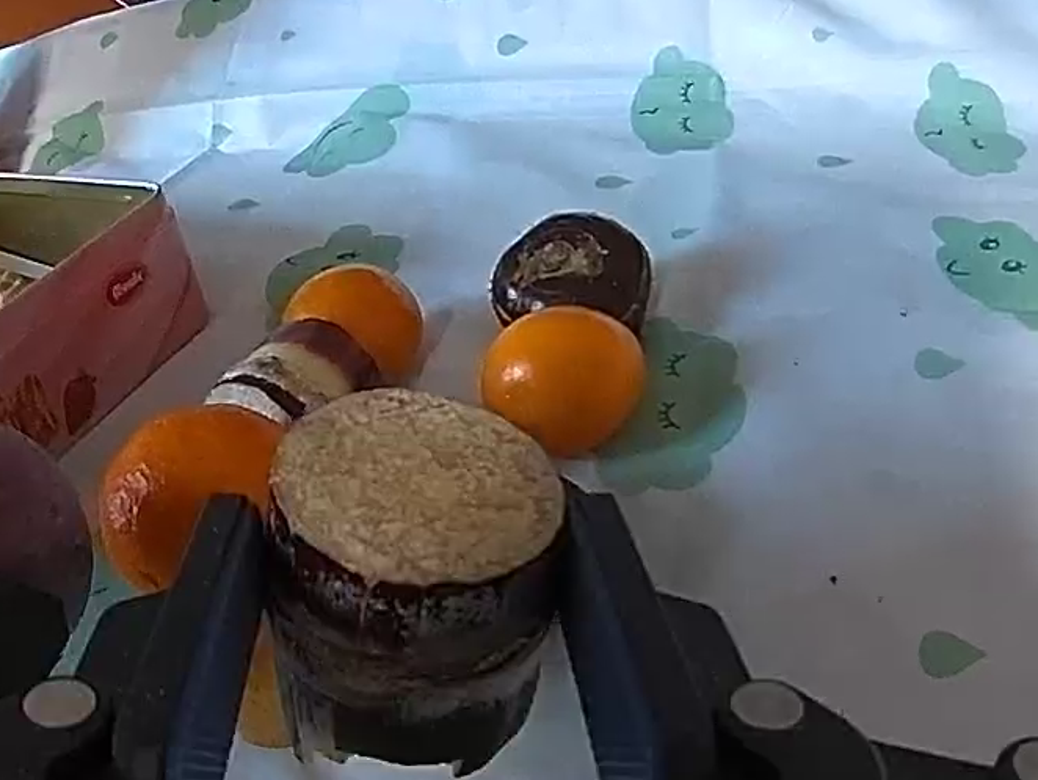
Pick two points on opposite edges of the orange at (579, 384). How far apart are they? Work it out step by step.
True size ~ 3.6 cm
Endpoints: (503, 328), (626, 418)
Size in pixels = sqrt((626 - 503)**2 + (418 - 328)**2) = 152 px
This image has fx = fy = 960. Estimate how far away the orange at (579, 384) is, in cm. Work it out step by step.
Distance from the camera = focal length * true size / size in pixels = 960 * 3.6 / 152 = 22.7 cm
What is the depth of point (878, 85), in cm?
35.9
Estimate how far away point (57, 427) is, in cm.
26.3
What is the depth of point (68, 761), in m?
0.071
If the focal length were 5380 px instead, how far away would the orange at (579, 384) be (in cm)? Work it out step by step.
Distance from the camera = focal length * true size / size in pixels = 5380 * 3.6 / 152 = 127.4 cm
